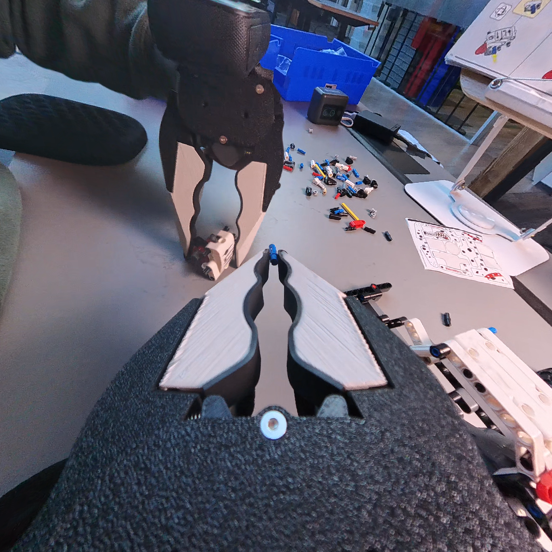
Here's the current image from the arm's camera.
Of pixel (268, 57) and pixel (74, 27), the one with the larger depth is pixel (268, 57).
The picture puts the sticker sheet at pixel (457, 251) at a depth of 341 mm.
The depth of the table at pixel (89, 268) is 209 mm.
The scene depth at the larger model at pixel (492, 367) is 134 mm.
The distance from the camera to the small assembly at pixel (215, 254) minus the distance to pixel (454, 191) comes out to -243 mm.
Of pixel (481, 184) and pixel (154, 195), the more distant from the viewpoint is pixel (481, 184).
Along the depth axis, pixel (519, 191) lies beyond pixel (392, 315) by 2217 mm.
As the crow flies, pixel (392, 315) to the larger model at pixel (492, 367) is 115 mm.
